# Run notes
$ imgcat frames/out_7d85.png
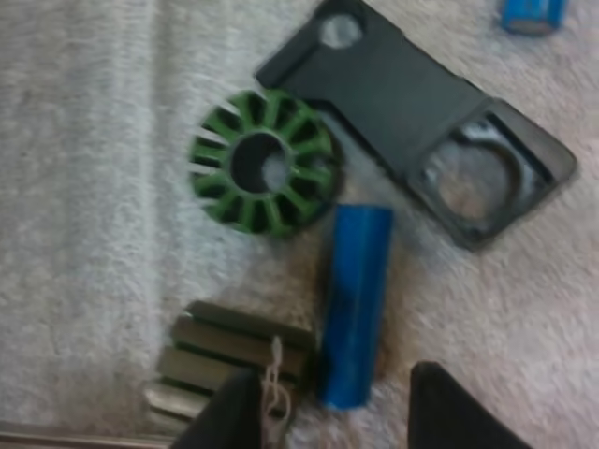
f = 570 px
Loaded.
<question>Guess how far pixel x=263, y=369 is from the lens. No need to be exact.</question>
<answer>165 millimeters</answer>
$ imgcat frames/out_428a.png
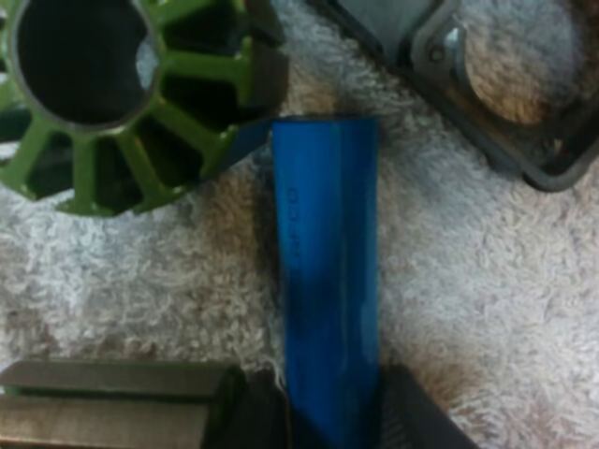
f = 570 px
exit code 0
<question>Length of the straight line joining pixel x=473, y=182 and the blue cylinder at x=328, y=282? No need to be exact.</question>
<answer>38 millimeters</answer>
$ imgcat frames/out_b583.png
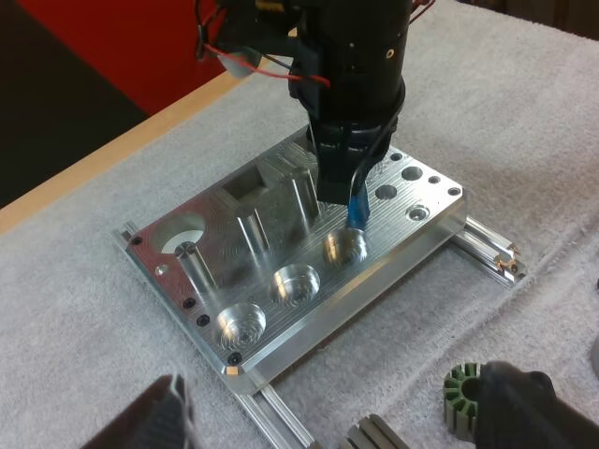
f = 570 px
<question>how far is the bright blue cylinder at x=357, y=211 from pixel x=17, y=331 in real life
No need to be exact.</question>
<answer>326 millimeters</answer>
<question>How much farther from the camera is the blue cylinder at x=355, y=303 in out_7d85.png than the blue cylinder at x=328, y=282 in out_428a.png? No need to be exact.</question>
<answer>90 millimeters</answer>
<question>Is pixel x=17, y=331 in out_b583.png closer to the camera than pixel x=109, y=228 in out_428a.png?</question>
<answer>Nope</answer>
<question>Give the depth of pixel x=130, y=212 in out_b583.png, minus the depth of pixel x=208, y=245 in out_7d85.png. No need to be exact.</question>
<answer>410 millimeters</answer>
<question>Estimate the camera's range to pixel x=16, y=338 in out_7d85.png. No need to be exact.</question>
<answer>201 millimeters</answer>
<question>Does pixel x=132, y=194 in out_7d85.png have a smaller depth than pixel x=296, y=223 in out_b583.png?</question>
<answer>Yep</answer>
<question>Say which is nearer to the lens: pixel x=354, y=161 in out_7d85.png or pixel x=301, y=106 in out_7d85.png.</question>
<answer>Pixel x=301, y=106 in out_7d85.png</answer>
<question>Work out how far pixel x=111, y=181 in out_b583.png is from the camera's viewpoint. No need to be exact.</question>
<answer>641 millimeters</answer>
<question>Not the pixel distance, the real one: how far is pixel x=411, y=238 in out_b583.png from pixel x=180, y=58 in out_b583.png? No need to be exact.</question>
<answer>742 millimeters</answer>
